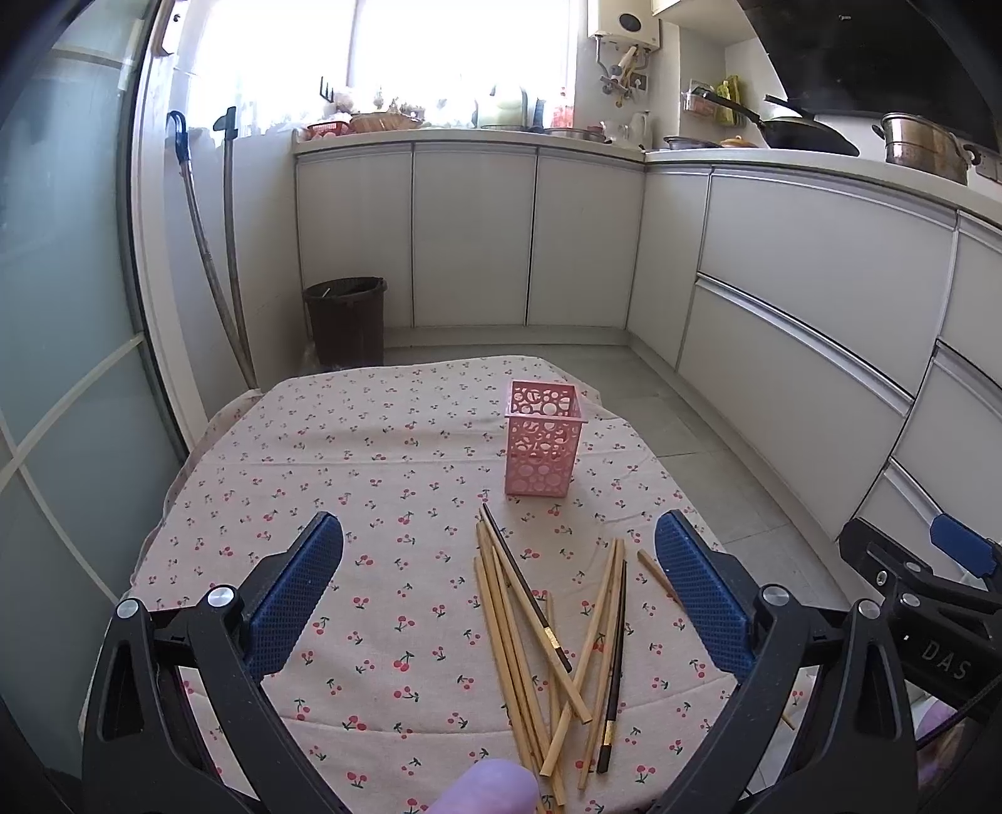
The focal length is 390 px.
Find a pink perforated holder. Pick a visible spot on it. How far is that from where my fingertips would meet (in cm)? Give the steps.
Where the fingertips would meet: at (499, 509), depth ≈ 13.1 cm
Pink perforated holder: at (551, 459), depth ≈ 38.0 cm
Ahead = object depth - fingertip depth = 38.0 - 13.1 = 24.9 cm
Right of the fingertips ≈ 5.1 cm
Down from the fingertips ≈ 1.5 cm
Total distance = sqrt(ahead^2 + right^2 + down^2) = sqrt(24.9^2 + 5.1^2 + 1.5^2) = 25.5 cm
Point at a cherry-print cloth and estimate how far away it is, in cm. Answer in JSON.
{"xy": [387, 690], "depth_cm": 21.5}
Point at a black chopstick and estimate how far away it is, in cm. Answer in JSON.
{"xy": [488, 515], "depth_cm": 37.7}
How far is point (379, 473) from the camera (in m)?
0.424
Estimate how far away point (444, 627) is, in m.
0.269
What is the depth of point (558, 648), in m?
0.244
